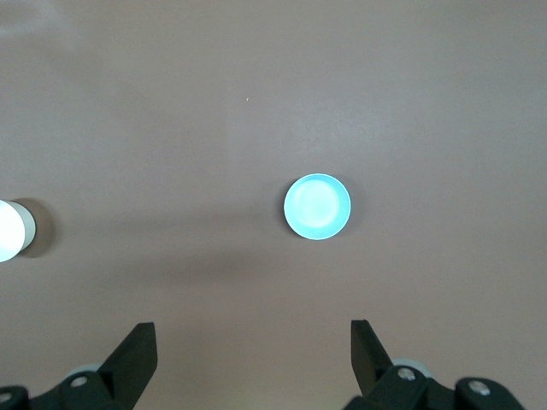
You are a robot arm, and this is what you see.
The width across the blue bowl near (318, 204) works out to 12 cm.
